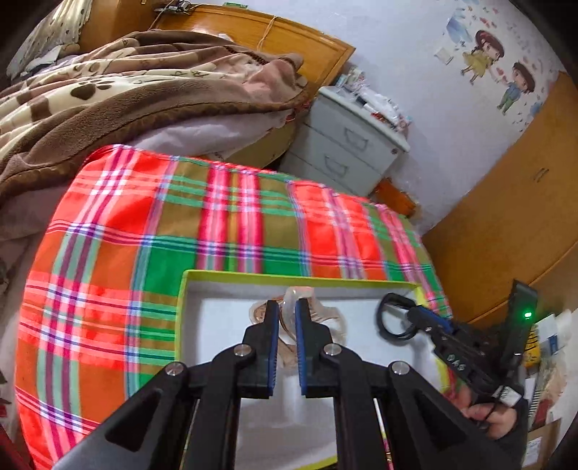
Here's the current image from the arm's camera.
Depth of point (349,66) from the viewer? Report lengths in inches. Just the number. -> 33.5
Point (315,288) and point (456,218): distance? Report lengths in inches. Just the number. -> 52.4
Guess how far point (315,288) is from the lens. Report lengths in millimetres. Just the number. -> 199
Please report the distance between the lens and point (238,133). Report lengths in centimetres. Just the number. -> 45.7
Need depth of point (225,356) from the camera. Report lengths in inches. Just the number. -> 2.8
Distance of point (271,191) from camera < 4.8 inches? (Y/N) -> N
